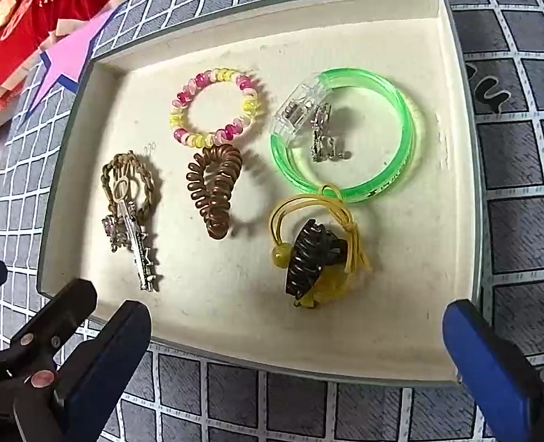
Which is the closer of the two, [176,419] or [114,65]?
[176,419]

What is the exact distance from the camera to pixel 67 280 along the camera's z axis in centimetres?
25.4

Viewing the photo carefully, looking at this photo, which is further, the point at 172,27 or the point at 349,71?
the point at 172,27

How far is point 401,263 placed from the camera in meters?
0.163

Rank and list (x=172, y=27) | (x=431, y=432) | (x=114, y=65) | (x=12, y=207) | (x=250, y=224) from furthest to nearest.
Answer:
1. (x=12, y=207)
2. (x=114, y=65)
3. (x=172, y=27)
4. (x=250, y=224)
5. (x=431, y=432)

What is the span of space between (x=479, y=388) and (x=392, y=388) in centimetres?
8.5

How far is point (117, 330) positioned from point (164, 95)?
0.209 metres

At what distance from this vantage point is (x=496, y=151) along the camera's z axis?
15.4cm

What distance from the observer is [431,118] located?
169 mm

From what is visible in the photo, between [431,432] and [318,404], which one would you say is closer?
[431,432]

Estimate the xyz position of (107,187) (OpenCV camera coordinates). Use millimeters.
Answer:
(-127, -24, 246)

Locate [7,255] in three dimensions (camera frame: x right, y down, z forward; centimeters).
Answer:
(-31.9, 4.5, 32.9)

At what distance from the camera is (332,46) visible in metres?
0.202

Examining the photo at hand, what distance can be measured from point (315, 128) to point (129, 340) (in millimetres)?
138

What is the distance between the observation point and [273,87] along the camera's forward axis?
212 millimetres

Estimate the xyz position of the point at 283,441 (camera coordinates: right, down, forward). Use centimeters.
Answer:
(0.4, 12.5, 16.9)

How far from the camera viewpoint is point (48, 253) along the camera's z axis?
0.241 m

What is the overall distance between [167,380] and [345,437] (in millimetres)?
118

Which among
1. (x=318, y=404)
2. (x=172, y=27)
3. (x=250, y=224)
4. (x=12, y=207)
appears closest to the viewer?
(x=318, y=404)

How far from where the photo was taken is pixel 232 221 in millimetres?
204

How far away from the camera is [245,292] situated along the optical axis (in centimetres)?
19.3

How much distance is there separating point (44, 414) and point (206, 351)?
0.107 m

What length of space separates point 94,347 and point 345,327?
121 millimetres
